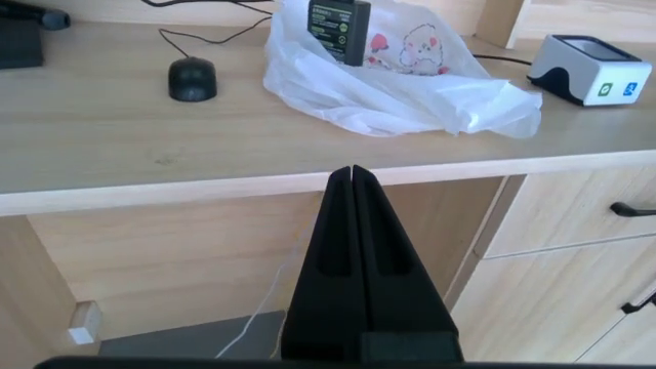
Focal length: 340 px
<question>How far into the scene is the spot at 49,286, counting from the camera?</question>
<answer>81 centimeters.</answer>
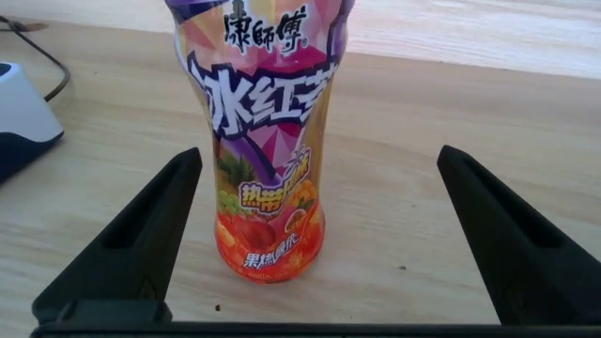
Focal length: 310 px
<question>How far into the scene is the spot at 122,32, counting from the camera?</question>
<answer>49 centimeters.</answer>
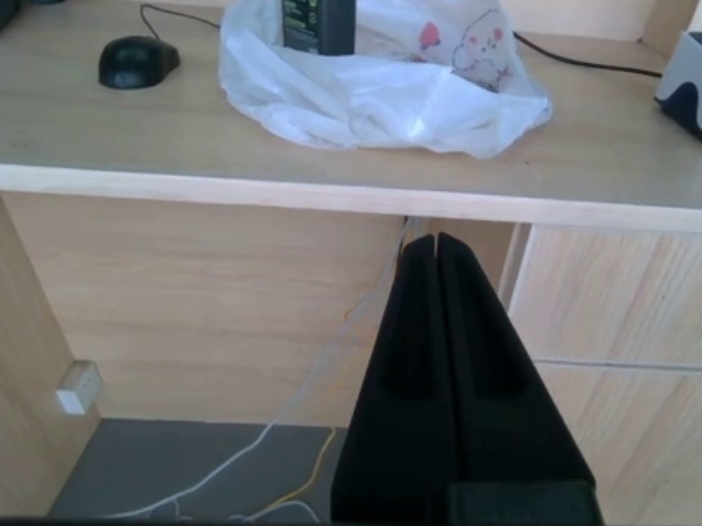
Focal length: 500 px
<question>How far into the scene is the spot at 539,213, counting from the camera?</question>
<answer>31 centimeters.</answer>
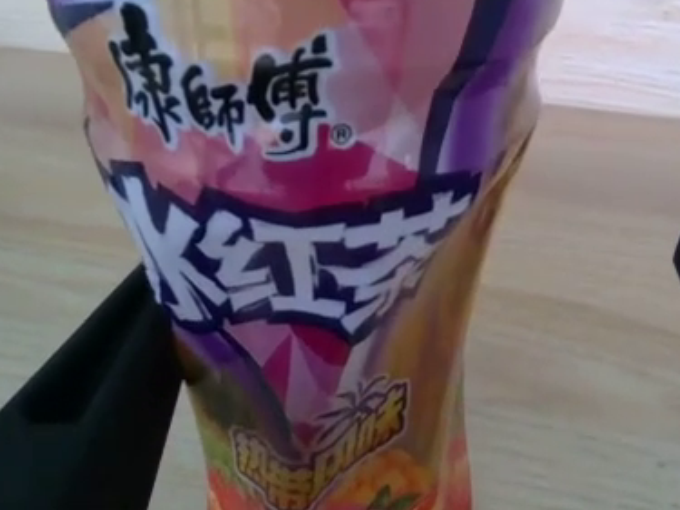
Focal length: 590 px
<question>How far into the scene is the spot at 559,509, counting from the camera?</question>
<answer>16 centimeters.</answer>
